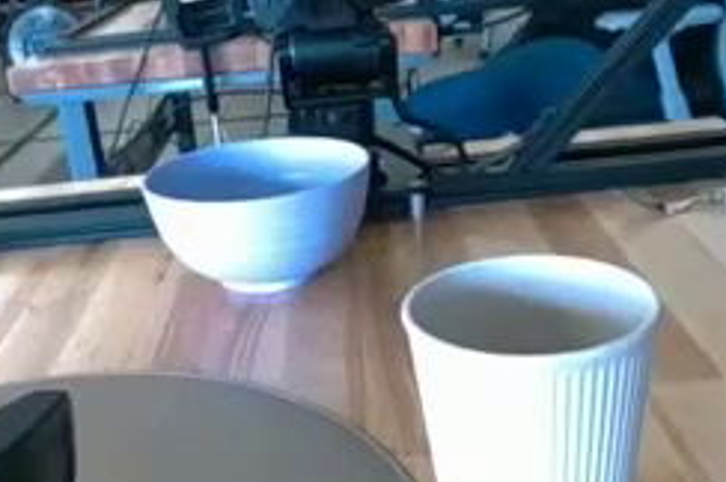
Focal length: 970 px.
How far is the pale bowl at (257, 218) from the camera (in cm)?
63.0
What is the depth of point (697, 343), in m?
0.522
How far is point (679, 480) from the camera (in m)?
0.407
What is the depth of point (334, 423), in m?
0.473
